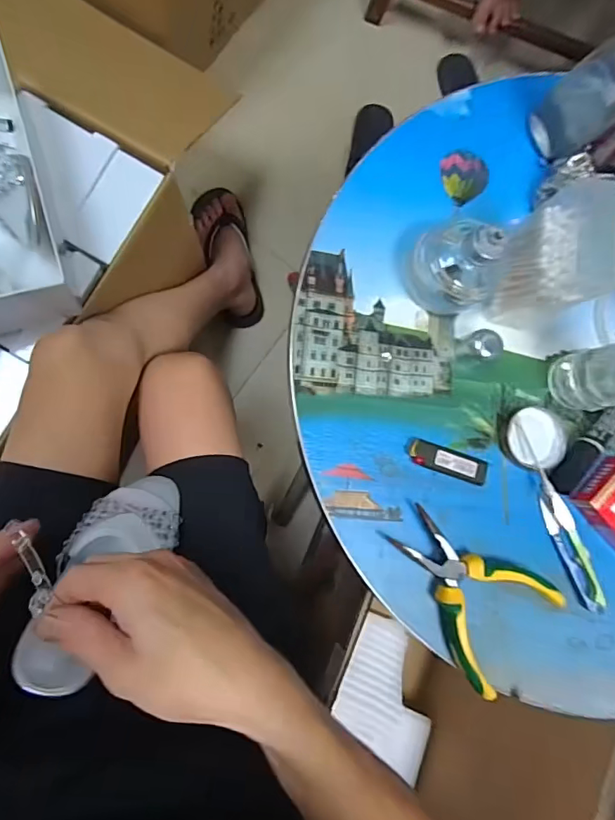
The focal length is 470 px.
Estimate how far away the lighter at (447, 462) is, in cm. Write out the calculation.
Edges: (406, 448), (486, 475)
True size across the view: about 7.0 cm
Apparent size = sqrt((486 - 406)^2 + (475 - 448)^2) = 84 px
Depth = focal length * true size / apparent size = 470 * 7.0 / 84 = 39.2 cm
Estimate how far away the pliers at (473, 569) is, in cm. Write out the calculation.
Edges: (414, 503), (556, 608)
True size across the view: about 14.2 cm
Apparent size = sqrt((556 - 414)^2 + (608 - 503)^2) = 177 px
Depth = focal length * true size / apparent size = 470 * 14.2 / 177 = 37.7 cm
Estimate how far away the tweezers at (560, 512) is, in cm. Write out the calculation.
Edges: (511, 418), (600, 612)
True size across the view: about 18.2 cm
Apparent size = sqrt((600 - 511)^2 + (612 - 418)^2) = 213 px
Depth = focal length * true size / apparent size = 470 * 18.2 / 213 = 40.2 cm
